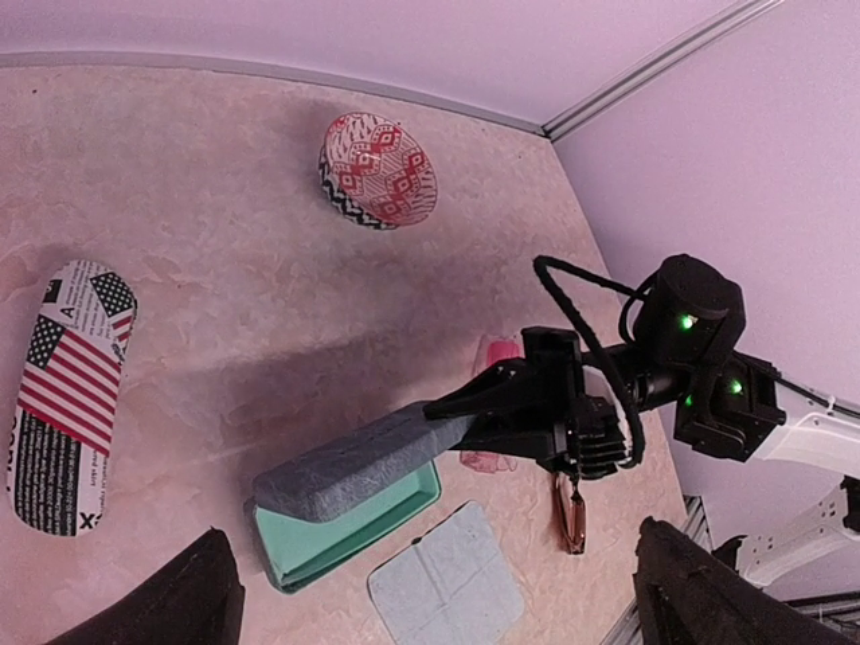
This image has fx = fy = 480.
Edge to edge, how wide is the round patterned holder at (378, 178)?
About 11.5 centimetres, judging by the image.
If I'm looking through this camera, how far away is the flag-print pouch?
Approximately 21.3 centimetres.
